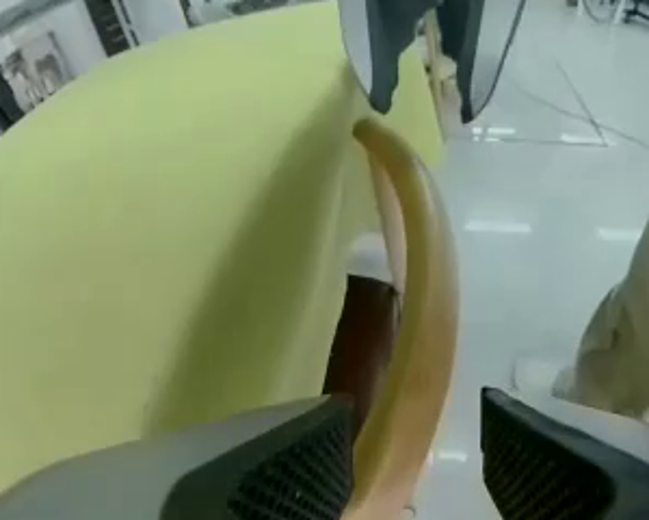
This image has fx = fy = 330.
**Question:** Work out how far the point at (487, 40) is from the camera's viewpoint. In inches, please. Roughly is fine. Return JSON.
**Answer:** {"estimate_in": 5}

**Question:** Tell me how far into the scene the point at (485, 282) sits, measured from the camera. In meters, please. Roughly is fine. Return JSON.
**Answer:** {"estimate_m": 0.92}

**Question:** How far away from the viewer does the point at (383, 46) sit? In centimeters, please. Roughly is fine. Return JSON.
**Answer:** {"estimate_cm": 16}

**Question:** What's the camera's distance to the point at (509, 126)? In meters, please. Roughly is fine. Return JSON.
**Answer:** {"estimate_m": 1.35}

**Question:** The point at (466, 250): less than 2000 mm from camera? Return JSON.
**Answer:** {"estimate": true}

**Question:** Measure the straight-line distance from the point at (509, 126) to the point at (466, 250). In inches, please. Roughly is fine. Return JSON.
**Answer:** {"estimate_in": 33}

